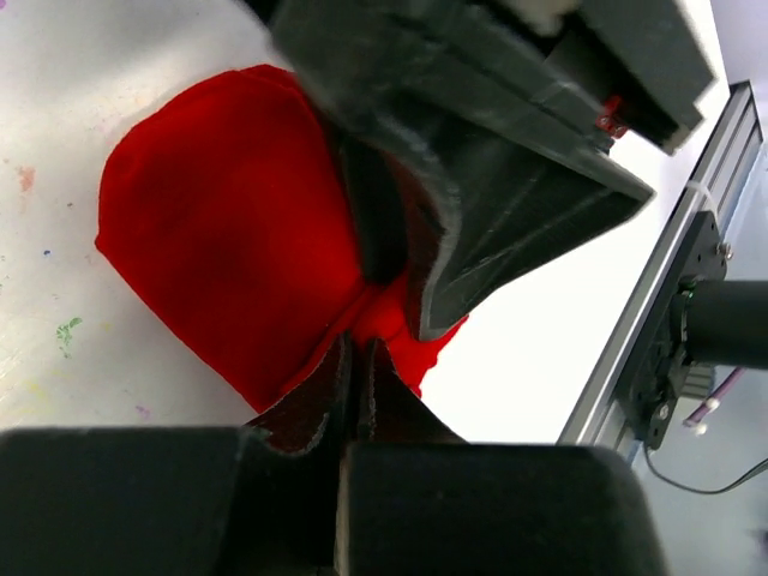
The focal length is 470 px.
[request] Please estimate how far the red sock at (228, 264) lies ahead of the gripper tips along its pointing axis. Answer in meters.
[reply] Approximately 0.015m.
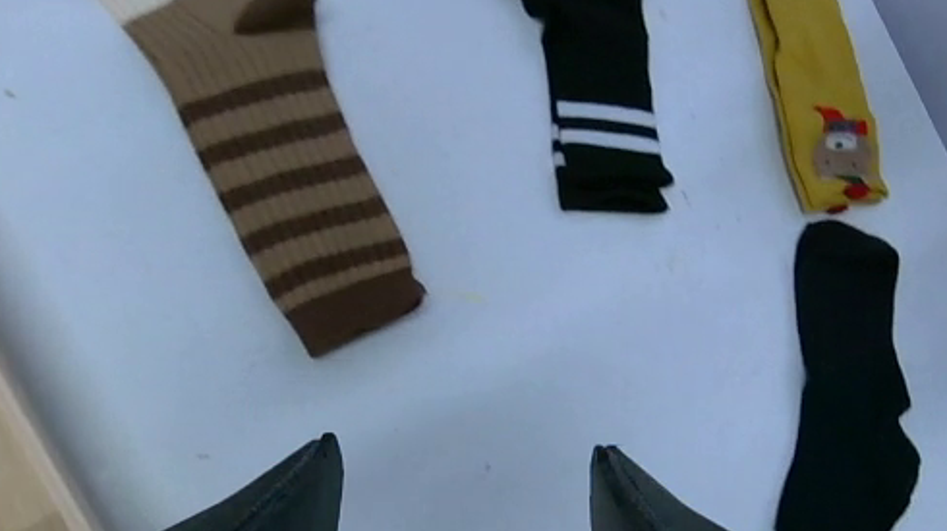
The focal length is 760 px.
[request] Please estimate how far the striped sock lies ahead of the gripper tips along its pointing axis. Answer in meters.
[reply] Approximately 0.244m.
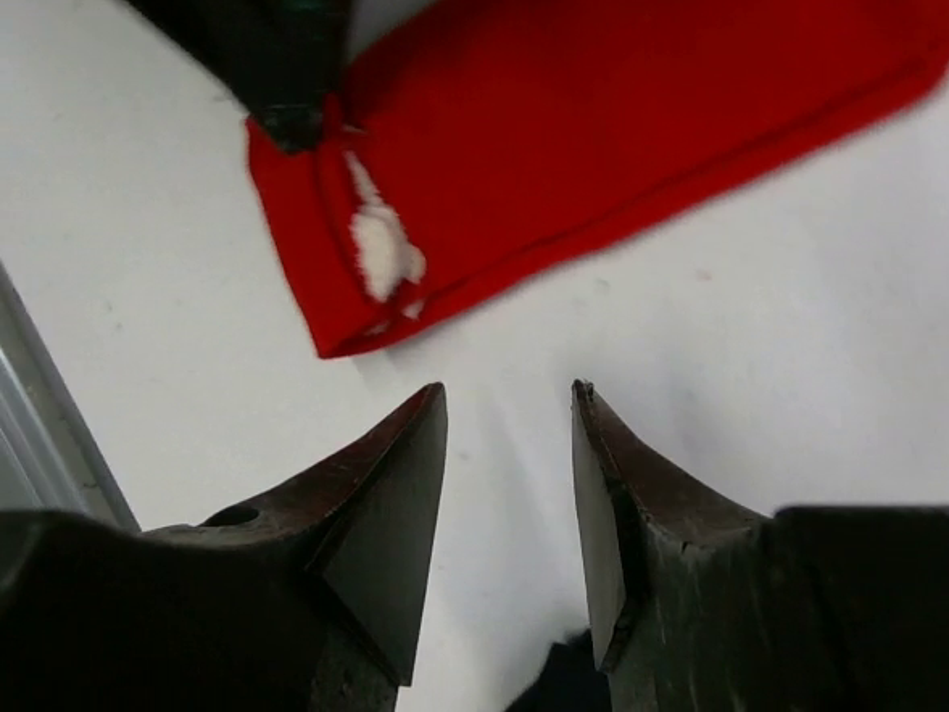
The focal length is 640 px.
[request] Please estimate how far the red sock at (645, 116) lies ahead of the gripper tips along its pointing axis. Answer in meters.
[reply] Approximately 0.085m.
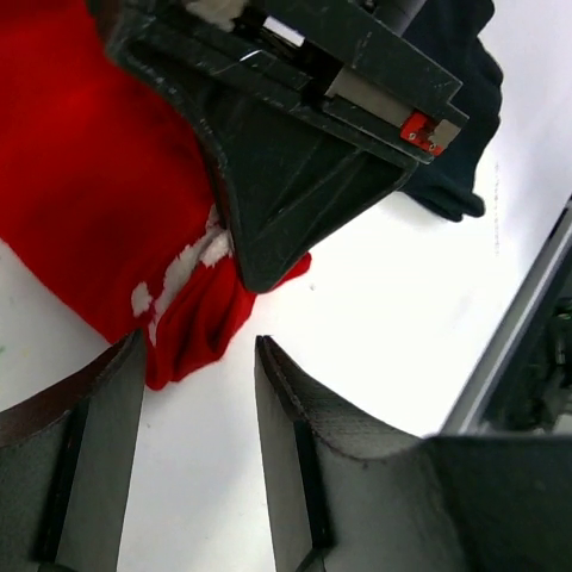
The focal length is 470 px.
[request] Please estimate how far the red sock at (16, 143) lies ahead of the gripper tips along its pointing axis. Answer in meters.
[reply] Approximately 0.054m.
